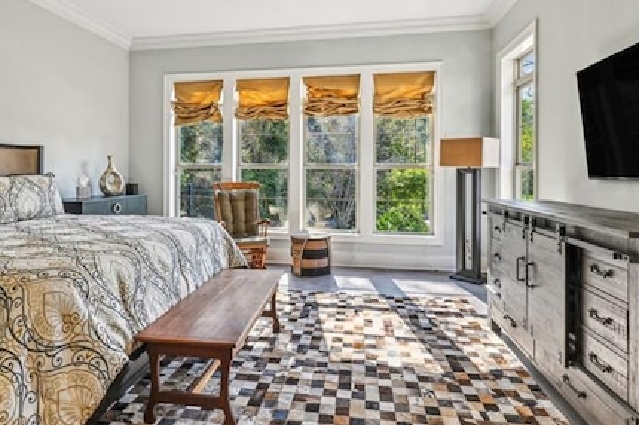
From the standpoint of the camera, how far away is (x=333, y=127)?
5233mm

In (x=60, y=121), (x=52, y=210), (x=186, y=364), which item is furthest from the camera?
(x=60, y=121)

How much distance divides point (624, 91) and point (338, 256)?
3.57m

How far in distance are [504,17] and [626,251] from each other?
3.52 meters

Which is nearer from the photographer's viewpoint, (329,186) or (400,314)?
(400,314)

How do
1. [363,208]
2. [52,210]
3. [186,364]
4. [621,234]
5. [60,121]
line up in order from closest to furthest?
[621,234] < [186,364] < [52,210] < [60,121] < [363,208]

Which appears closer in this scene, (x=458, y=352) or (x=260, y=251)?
(x=458, y=352)

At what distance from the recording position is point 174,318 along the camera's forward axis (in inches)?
85.4

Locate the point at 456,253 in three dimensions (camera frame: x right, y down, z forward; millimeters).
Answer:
(1454, 415, 4735)

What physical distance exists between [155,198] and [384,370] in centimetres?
404

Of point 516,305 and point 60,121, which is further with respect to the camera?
point 60,121

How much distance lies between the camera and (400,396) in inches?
91.1

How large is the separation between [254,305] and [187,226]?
3.25ft

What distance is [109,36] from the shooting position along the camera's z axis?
4.92 m

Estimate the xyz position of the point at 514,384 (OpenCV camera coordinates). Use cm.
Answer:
(105, 91, 248)

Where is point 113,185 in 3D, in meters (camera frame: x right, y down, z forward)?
(-2.37, -0.32, 4.78)

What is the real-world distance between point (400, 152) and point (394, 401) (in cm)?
337

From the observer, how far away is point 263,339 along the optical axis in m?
2.97

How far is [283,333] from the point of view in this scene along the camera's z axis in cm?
308

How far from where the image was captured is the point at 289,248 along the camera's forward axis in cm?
534

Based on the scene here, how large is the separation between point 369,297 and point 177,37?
13.0 ft

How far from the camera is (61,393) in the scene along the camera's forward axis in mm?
1578

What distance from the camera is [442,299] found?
13.0ft
